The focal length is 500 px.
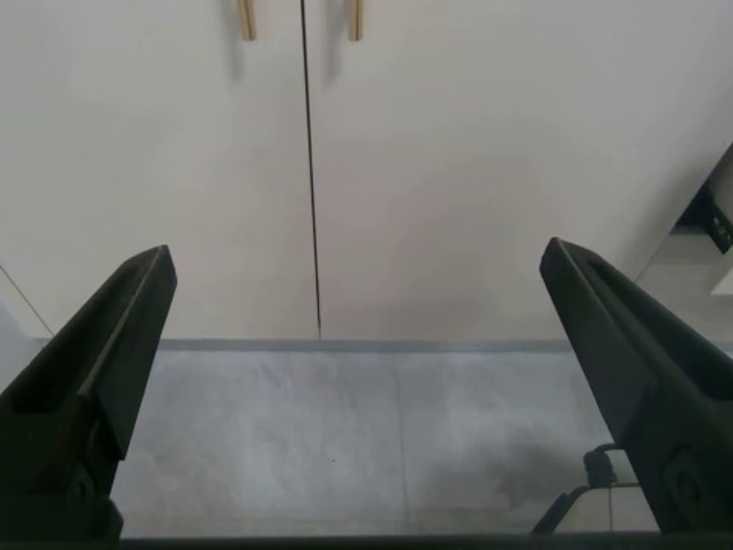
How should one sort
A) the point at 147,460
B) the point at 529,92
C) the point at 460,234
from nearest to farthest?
the point at 529,92, the point at 460,234, the point at 147,460

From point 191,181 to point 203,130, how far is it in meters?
0.06

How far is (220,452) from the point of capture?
67.7 cm

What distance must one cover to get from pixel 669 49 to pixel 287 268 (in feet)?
1.30

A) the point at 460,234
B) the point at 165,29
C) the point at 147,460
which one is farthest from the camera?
the point at 147,460

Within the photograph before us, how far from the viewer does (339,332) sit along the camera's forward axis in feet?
2.20

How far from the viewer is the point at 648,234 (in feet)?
1.83

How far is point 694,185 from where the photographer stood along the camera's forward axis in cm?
50.9

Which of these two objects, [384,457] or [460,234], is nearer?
[460,234]

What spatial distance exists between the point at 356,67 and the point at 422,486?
0.54 m

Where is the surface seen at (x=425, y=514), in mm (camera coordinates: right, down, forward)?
(75, 312, 651)

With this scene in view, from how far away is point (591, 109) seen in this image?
0.43 metres

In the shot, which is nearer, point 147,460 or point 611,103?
point 611,103

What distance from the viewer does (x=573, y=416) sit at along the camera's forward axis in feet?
2.47

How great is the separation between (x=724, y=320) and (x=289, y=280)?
57.8cm

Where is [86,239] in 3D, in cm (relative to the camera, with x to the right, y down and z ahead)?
(-30.5, -3.9, 51.2)

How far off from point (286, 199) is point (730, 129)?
15.82 inches

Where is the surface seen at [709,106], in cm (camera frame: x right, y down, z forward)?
(28.6, -14.2, 44.0)

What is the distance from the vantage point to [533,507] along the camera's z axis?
66.9cm

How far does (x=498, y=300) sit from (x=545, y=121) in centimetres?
25.4

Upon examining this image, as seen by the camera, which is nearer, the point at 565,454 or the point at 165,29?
the point at 165,29

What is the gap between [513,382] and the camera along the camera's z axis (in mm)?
786

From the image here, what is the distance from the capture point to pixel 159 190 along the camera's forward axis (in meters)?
0.47
